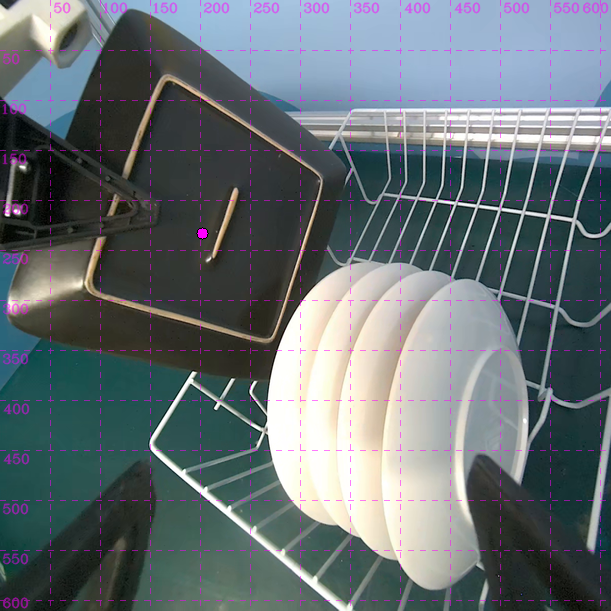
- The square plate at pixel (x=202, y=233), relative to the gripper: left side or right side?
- Left.
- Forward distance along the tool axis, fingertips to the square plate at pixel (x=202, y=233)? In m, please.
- Around 0.162 m.
